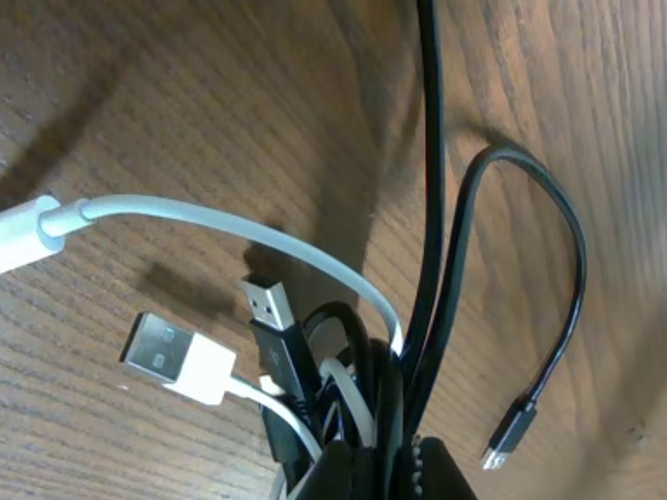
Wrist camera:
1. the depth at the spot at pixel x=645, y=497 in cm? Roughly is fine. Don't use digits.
Sixty-two centimetres
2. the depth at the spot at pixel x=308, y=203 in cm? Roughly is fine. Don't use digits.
Fifteen centimetres
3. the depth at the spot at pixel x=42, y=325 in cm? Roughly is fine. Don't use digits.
Thirteen centimetres
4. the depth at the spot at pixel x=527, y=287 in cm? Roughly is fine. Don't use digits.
Twenty-three centimetres
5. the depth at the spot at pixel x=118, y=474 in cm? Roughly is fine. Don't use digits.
Sixteen centimetres
